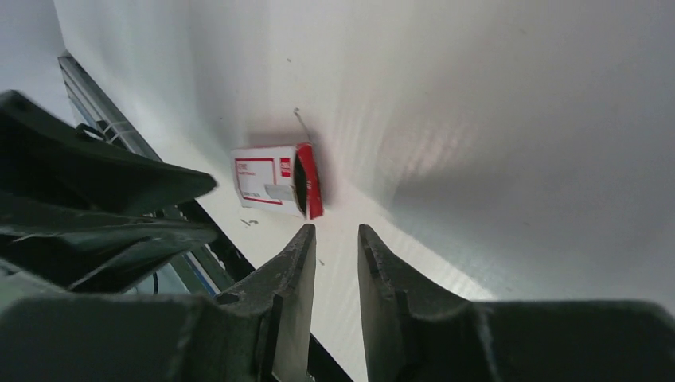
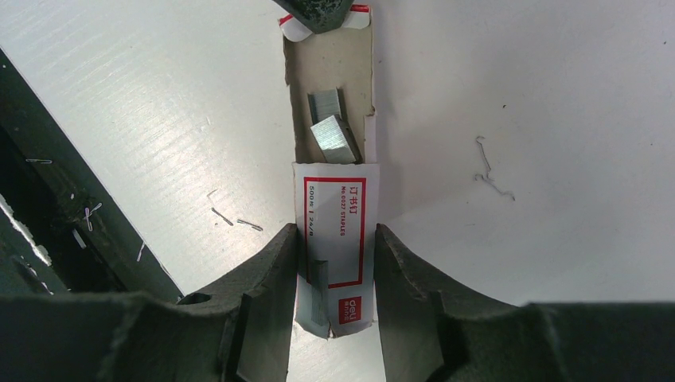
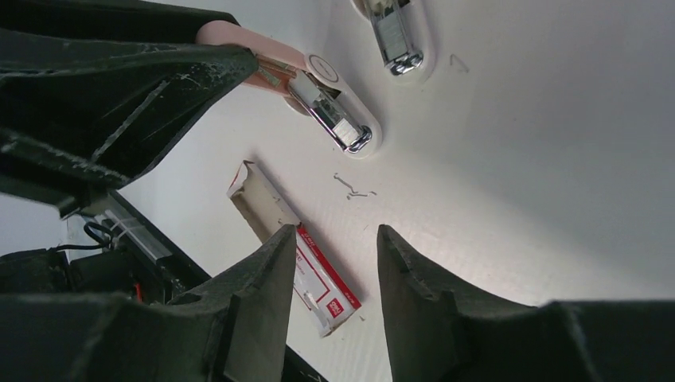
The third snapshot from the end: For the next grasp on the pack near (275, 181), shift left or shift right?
Measured against the claw, the pack near (275, 181) lies left.
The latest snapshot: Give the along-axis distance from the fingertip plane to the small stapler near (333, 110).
The approach-axis offset between the TCP and the small stapler near (333, 110) is 7.3 centimeters.
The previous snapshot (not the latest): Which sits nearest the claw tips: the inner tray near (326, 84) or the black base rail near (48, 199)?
Out of the inner tray near (326, 84) and the black base rail near (48, 199), the TCP is closer to the inner tray.
